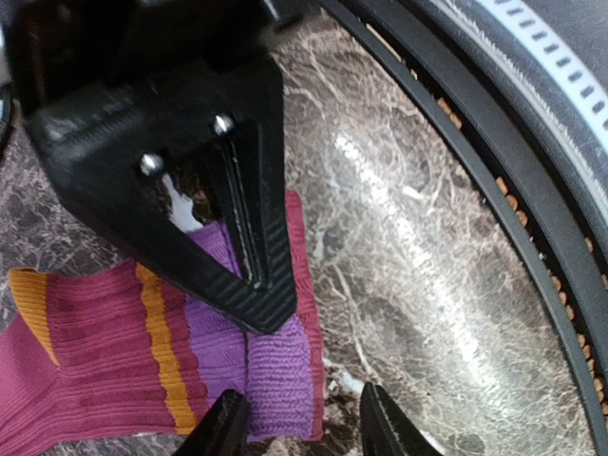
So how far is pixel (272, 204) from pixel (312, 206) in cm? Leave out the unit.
3.7
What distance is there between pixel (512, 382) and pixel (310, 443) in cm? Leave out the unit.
8.5
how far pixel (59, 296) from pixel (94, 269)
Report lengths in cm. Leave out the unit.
2.2
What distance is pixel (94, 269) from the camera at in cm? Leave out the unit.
13.0
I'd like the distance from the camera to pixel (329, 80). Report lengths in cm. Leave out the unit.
13.8
